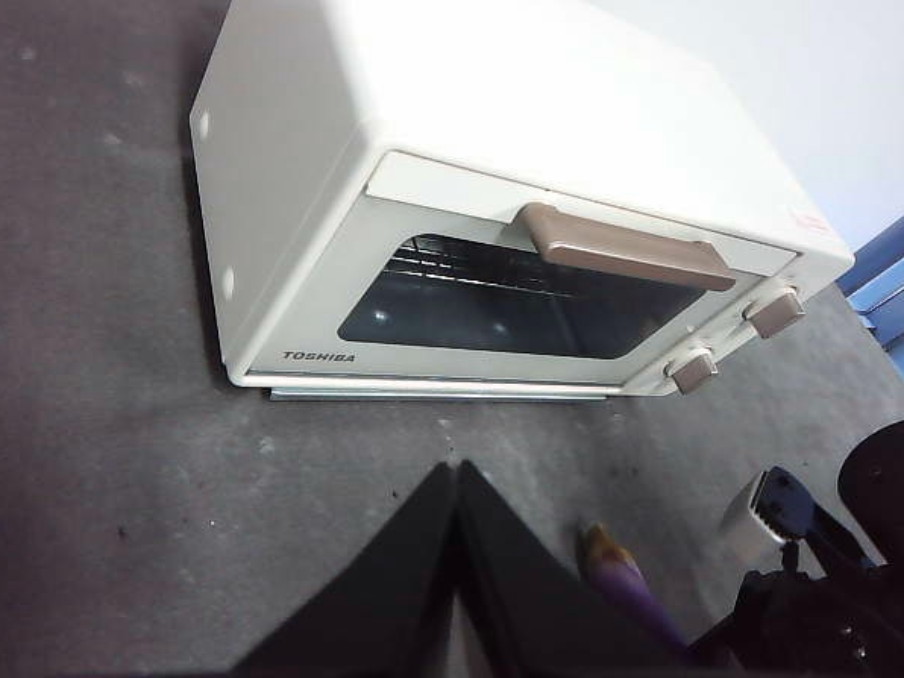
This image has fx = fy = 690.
[request] I want to know how far the oven near column 460, row 132 is from the camera.
[reply] Approximately 270 mm.
[request] image from the wrist: is it up or down to get on the oven near column 460, row 132
[reply] Up.
